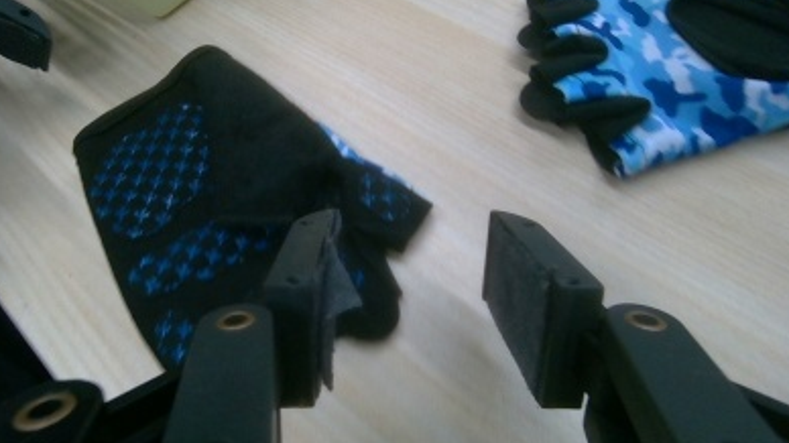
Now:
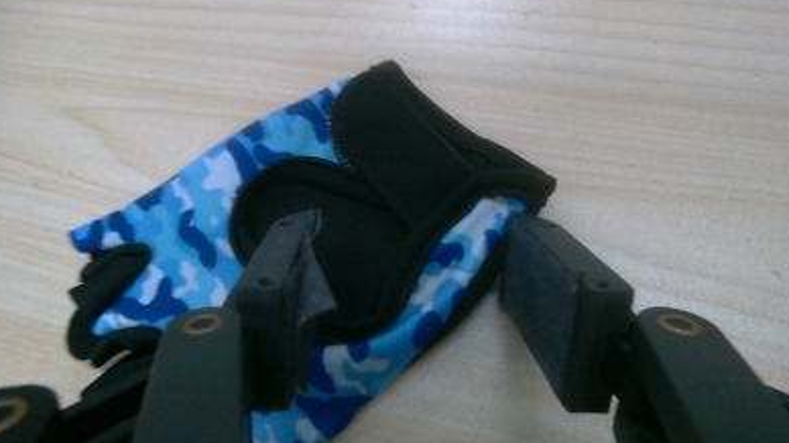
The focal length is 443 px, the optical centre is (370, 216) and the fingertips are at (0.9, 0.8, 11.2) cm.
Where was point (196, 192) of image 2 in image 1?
out of view
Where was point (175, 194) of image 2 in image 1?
out of view
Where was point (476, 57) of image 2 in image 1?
out of view
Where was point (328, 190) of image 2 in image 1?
[741, 14]
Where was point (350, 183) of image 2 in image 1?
[767, 12]
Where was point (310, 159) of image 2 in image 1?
out of view
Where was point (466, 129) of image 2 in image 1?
out of view
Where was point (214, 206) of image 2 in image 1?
out of view
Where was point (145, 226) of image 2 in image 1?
out of view
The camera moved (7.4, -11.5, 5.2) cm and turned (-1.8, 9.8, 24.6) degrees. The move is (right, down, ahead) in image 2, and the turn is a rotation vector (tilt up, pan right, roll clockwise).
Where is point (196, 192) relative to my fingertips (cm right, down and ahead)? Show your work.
In image 1: out of view, so can't triangulate
Depth ≈ 12.1 cm
Right of the camera = (x - centre x) * depth / focal length = (196 - 370) * 12.1 / 443 = -4.8 cm
Down from the camera = (y - centre y) * depth / focal length = (192 - 216) * 12.1 / 443 = -0.7 cm
From the fingertips = (right, down, depth) - fingertips = (-4.8, -0.7, 12.1) - (0.9, 0.8, 11.2) = (-5.7, -1.5, 0.9) cm
Between the fingers? no
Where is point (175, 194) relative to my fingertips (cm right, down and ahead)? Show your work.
In image 1: out of view, so can't triangulate
Depth ≈ 12.2 cm
Right of the camera = (x - centre x) * depth / focal length = (175 - 370) * 12.2 / 443 = -5.4 cm
Down from the camera = (y - centre y) * depth / focal length = (194 - 216) * 12.2 / 443 = -0.6 cm
From the fingertips = (right, down, depth) - fingertips = (-5.4, -0.6, 12.2) - (0.9, 0.8, 11.2) = (-6.3, -1.4, 1.0) cm
Between the fingers? no
